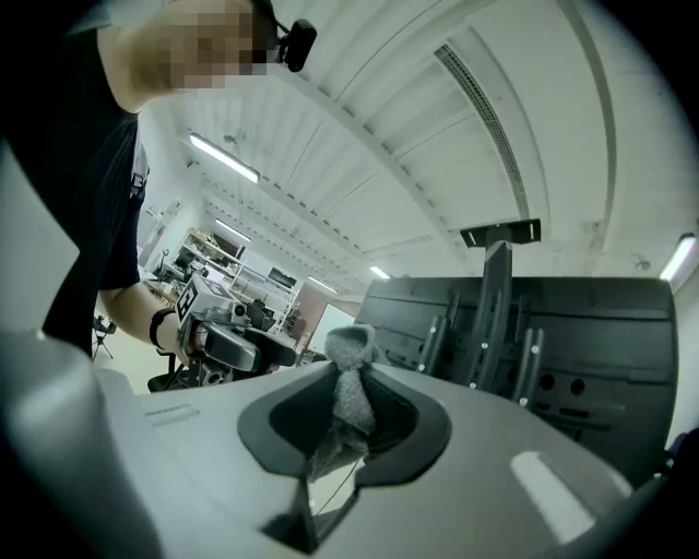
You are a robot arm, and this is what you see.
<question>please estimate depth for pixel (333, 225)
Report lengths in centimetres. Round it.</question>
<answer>I'd say 289cm.</answer>
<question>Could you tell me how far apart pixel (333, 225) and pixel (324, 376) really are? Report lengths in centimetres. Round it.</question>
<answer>Around 301cm.</answer>
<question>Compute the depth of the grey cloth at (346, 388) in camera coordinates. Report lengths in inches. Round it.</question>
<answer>Roughly 3in.</answer>
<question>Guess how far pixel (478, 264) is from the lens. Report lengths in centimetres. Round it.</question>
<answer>Roughly 206cm from the viewpoint.</answer>
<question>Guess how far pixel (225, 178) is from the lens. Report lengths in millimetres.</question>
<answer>Estimated at 2631mm.</answer>
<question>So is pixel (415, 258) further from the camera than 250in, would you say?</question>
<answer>no</answer>
